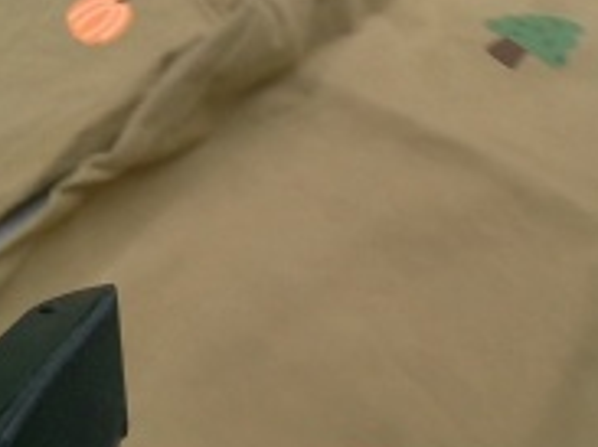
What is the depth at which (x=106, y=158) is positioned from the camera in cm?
19.5

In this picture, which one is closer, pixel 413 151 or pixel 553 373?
pixel 553 373

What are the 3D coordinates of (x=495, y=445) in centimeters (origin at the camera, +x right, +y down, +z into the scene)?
(4.5, 5.1, 15.7)

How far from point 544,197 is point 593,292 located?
3.1 centimetres

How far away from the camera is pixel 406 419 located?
0.535ft

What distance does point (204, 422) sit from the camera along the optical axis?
16.7 cm

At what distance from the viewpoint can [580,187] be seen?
19.6 cm

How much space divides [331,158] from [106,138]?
0.072 meters

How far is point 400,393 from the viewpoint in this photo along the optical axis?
0.548ft

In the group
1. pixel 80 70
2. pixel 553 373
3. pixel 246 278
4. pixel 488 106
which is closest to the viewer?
pixel 553 373

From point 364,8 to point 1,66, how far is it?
0.128 metres

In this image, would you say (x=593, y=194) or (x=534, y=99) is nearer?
(x=593, y=194)

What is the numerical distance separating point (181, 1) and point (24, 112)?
0.070 m

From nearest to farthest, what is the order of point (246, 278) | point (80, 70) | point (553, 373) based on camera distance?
point (553, 373), point (246, 278), point (80, 70)

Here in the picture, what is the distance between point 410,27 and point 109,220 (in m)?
0.116

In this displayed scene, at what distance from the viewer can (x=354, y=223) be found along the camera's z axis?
19.6 cm

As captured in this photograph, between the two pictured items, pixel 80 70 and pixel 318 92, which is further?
pixel 80 70

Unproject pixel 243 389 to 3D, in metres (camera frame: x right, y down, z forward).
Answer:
(-0.013, 0.041, 0.171)

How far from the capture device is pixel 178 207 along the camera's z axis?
20.4 cm

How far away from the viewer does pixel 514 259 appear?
0.185 m

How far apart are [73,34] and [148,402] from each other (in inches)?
5.90

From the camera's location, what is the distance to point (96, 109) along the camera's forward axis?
236mm

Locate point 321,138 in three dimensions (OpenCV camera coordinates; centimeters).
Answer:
(0.7, -2.5, 21.4)
